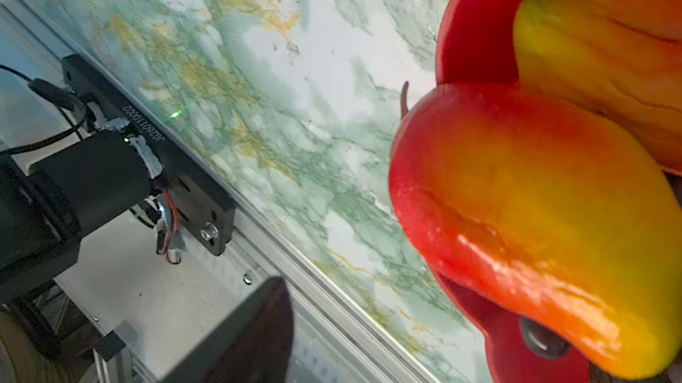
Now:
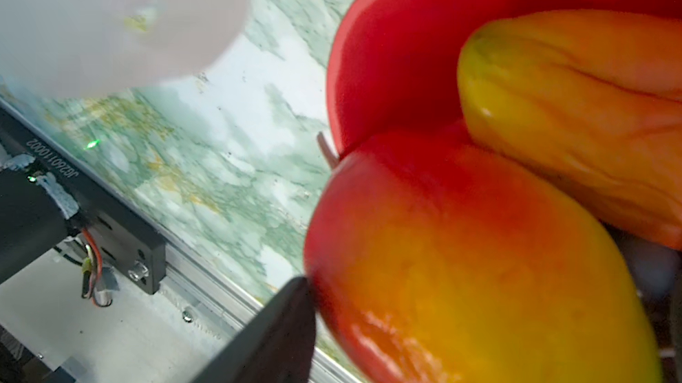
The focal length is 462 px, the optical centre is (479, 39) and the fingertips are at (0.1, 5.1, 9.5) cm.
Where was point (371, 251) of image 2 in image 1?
[461, 162]
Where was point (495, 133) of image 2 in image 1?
[549, 69]
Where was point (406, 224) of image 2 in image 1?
[487, 140]
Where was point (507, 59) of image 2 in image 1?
[560, 9]
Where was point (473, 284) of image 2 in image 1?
[550, 176]
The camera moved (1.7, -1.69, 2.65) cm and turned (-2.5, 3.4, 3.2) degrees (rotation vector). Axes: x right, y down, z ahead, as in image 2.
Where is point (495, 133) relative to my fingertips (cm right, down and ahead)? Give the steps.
Match in image 1: (549, 69)
Lens distortion: small
With the camera's turn undone = (549, 69) rotated by (2.5, -3.4, -3.2) degrees = (522, 46)
Parallax in y = 46 - 133 = -87 px
Pixels from centre = 46 - 39 = 7 px
Depth = (focal length * move down - pixels from centre * move ahead) / parallax = (462 * (-1.69) - 7 * 2.65) / (-87) = (-780.78 - 18.55) / (-87) = -799.33 / (-87) = 9.2 cm
Right of the camera ~ 0.3 cm
Down from the camera ~ 1.7 cm
From the fingertips = (right, down, depth) - fingertips = (0.3, 1.7, 9.2) - (0.1, 5.1, 9.5) = (0.2, -3.4, -0.3) cm
Would closing now pinch that exact spot? no
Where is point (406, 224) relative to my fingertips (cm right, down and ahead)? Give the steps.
Match in image 1: (487, 140)
Lens distortion: small
With the camera's turn undone = (487, 140) rotated by (2.5, -3.4, -3.2) degrees = (465, 119)
Parallax in y = 119 - 224 = -105 px
Pixels from centre = 119 - 39 = 80 px
Depth = (focal length * move down - pixels from centre * move ahead) / parallax = (462 * (-1.69) - 80 * 2.65) / (-105) = (-780.78 - 212) / (-105) = -992.78 / (-105) = 9.5 cm
Right of the camera ~ -1.5 cm
Down from the camera ~ 3.5 cm
From the fingertips = (right, down, depth) - fingertips = (-1.5, 3.5, 9.5) - (0.1, 5.1, 9.5) = (-1.6, -1.6, 0.0) cm
Would closing now pinch that exact spot? maybe
